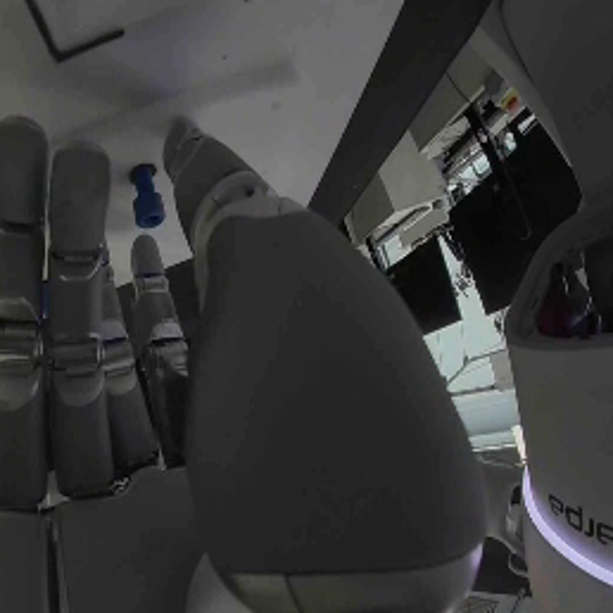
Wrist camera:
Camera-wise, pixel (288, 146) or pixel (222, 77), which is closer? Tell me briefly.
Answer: I'd say pixel (222, 77).
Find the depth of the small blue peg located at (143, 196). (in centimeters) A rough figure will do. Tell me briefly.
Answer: 11 centimeters, roughly.
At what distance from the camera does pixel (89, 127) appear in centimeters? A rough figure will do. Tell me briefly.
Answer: Roughly 9 centimeters from the viewpoint.
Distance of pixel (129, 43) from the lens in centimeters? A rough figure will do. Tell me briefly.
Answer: About 7 centimeters from the camera.
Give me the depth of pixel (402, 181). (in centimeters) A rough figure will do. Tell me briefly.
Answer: It's about 151 centimeters away.
